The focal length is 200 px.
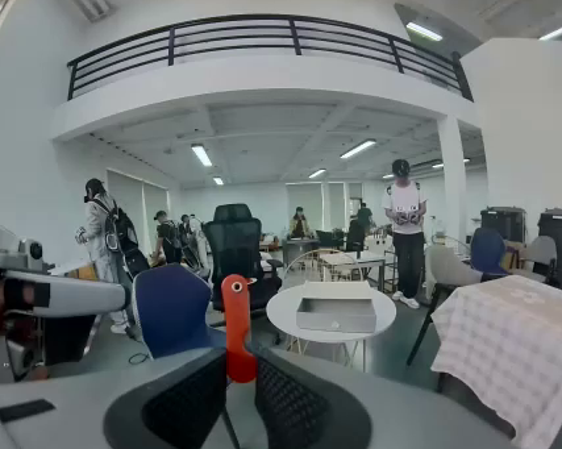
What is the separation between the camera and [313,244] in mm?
4622

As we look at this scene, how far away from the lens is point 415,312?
6.190 feet

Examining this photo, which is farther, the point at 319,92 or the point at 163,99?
the point at 319,92

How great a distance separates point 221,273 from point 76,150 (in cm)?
288.4

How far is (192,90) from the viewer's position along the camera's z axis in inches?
71.32

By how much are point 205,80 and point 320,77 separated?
124.2 cm

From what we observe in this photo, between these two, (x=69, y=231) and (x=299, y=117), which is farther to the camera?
(x=299, y=117)

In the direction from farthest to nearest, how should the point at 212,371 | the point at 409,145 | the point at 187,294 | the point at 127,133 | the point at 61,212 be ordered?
the point at 409,145, the point at 127,133, the point at 61,212, the point at 187,294, the point at 212,371

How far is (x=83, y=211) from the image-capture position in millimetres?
2120

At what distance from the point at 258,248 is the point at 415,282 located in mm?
1877

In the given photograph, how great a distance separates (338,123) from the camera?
10.436 ft

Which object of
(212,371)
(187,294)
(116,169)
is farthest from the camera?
(116,169)

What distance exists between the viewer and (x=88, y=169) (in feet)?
7.31

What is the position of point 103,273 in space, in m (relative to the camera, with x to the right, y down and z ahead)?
(-1.773, 0.446, 1.468)

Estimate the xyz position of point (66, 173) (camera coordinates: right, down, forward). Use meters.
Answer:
(-2.845, -0.841, 1.763)

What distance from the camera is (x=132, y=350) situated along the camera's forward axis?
123.6 centimetres

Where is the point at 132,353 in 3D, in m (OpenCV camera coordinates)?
(-1.271, 1.110, 1.196)

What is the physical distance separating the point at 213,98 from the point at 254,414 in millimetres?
2741

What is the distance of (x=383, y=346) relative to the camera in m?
1.39

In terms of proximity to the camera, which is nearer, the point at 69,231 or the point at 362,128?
the point at 69,231

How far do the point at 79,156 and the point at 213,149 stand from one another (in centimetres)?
255.4

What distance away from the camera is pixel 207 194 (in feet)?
16.91

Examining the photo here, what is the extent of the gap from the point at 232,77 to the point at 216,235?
1696 millimetres
